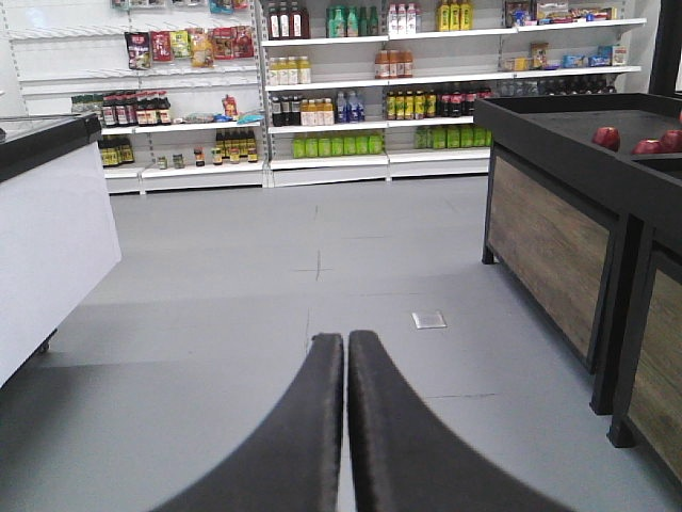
What's the as-the-crow-flies distance from the point at 389,204 to the store shelves @ 426,157? Reply in plain English.
Roughly 2.5 ft.
Can you tell how far the drink bottles @ 336,144 is from the camera? Reply in plain English.
The depth is 13.4 ft.
From this vantage point, how far off is the point at 240,195? Reply in plain English.
Maybe 12.5 ft.
Along the viewing direction, how far away is the snack bags @ 182,45? Reply in plain English.
About 13.0 ft.
What is the Euclidean distance between the drink bottles @ 336,144 and the snack bags @ 182,45? Reply in plain English.
Around 4.4 ft.
How do the point at 150,162 and the point at 534,372 compare, which is closer to the camera? Reply in plain English.
It looks like the point at 534,372 is nearer.
Report the depth value at the point at 389,204. Reply in plain English.
11.3 ft, roughly.
